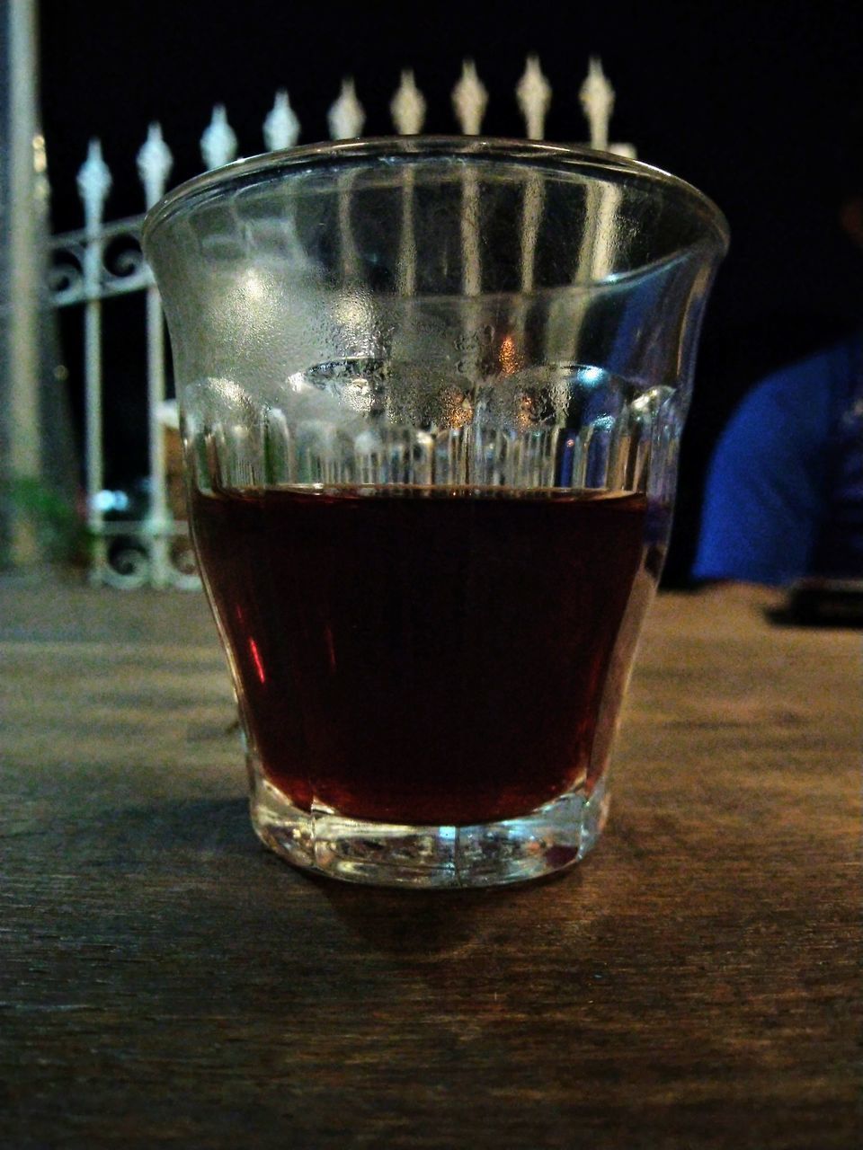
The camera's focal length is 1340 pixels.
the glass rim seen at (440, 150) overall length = 7cm
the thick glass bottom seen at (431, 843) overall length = 4cm
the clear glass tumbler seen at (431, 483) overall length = 10cm
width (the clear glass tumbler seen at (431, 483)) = 7cm
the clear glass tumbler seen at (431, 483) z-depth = 18cm
